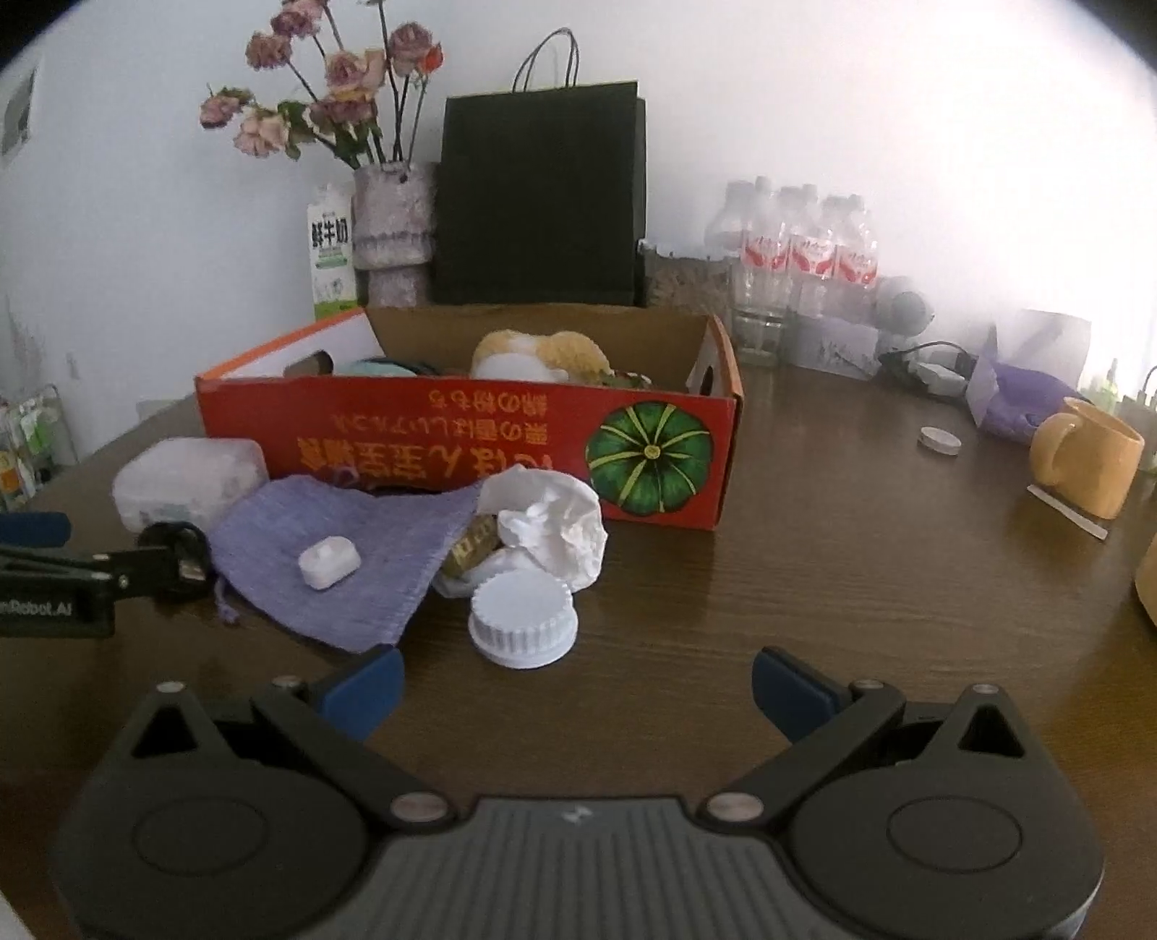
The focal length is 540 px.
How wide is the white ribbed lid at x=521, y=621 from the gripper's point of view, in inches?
1.6 inches or so.
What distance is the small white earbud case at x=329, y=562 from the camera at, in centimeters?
Maybe 21.9 centimeters.
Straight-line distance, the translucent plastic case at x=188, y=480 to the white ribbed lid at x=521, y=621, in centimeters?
approx 20.7 centimeters
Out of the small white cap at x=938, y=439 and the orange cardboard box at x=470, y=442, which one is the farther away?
The more distant is the small white cap.
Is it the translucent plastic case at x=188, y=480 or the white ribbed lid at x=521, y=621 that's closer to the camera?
The white ribbed lid, by the look of it.
